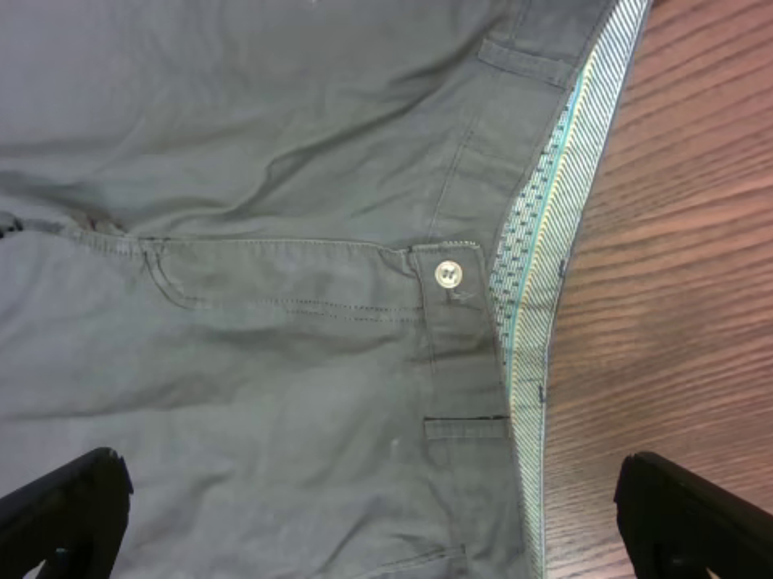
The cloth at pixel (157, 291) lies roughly 28.7 cm from the fingertips.
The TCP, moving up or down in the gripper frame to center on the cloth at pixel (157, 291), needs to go 7.4 cm down.
